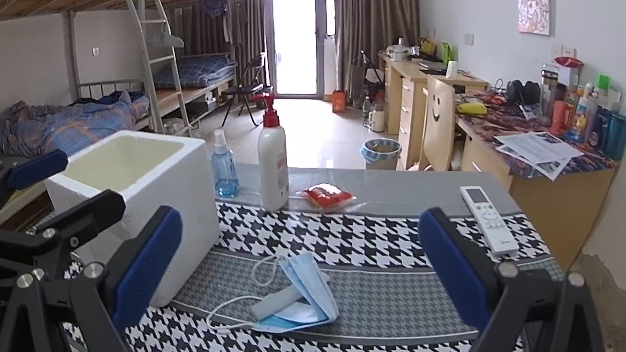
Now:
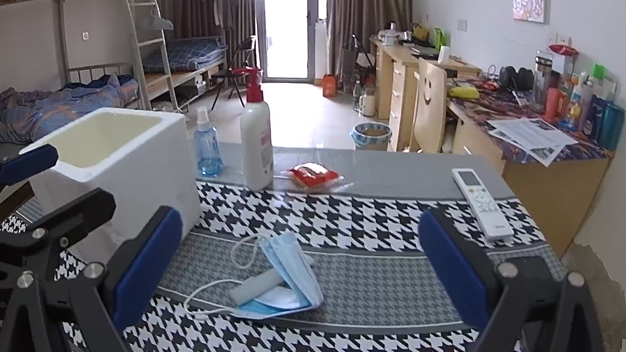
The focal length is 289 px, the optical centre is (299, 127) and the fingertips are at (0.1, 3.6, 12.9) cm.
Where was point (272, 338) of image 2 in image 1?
[291, 350]
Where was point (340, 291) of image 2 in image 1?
[355, 306]
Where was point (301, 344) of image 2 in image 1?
out of view
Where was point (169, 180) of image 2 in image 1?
[190, 203]
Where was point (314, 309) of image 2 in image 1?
[331, 322]
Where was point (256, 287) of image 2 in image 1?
[275, 303]
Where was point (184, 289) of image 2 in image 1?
[206, 305]
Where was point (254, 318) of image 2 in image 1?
[274, 331]
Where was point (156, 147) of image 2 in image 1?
[180, 173]
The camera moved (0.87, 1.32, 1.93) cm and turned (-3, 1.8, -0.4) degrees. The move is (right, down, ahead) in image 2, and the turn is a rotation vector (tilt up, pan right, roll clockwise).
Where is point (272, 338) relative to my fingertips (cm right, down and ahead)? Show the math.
Match in image 1: (291, 350)
Lens distortion: too large to triangulate
Depth by eye ≈ 21.7 cm
Right of the camera ≈ -2.6 cm
Down from the camera ≈ 19.9 cm
Offset = (right, down, depth) − fingertips = (-2.6, 19.9, 21.7) − (0.1, 3.6, 12.9) = (-2.7, 16.3, 8.8) cm
Would the fingertips close on that exact spot? no
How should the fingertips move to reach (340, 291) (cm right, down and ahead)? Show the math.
Match in image 1: (355, 306)
Lens distortion: too large to triangulate
Depth by eye ≈ 27.0 cm
Right of the camera ≈ 4.4 cm
Down from the camera ≈ 17.6 cm
Offset = (right, down, depth) − fingertips = (4.4, 17.6, 27.0) − (0.1, 3.6, 12.9) = (4.3, 14.0, 14.1) cm
Would the fingertips close on that exact spot? no
